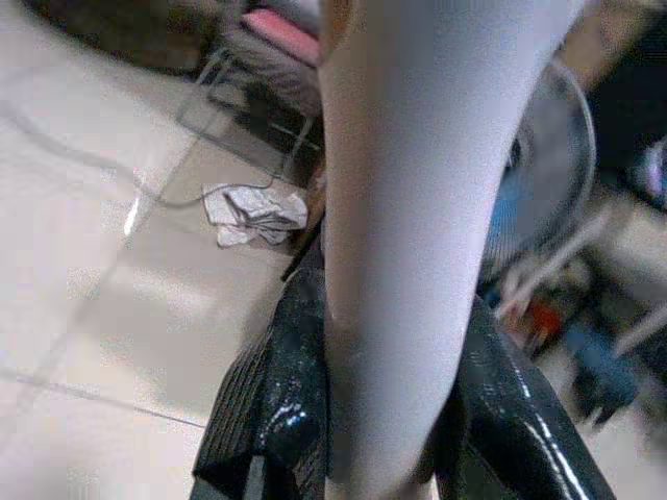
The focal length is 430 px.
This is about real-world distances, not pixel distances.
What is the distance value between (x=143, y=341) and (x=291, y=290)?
0.83m

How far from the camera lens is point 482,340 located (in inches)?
2.59

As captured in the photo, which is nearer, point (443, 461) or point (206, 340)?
point (443, 461)

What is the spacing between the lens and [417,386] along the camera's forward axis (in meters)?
0.06

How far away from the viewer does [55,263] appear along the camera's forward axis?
825mm

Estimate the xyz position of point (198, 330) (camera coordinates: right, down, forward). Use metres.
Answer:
(-0.287, 0.166, 0.872)

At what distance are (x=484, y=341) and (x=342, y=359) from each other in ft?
0.07

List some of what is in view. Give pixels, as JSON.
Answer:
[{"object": "broom", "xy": [418, 208]}]

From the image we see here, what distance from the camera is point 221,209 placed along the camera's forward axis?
1178 millimetres

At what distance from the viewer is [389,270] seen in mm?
54

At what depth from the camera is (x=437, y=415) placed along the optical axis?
0.207ft

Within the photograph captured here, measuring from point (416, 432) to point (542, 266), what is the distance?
1.22 meters

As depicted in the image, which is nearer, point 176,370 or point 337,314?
point 337,314

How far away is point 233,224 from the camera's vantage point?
3.801 ft

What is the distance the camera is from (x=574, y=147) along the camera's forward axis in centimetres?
78.1

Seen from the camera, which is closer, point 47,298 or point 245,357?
point 245,357

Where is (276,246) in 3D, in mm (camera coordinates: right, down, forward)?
(-172, -12, 1203)

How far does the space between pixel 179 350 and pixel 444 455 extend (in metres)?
0.84
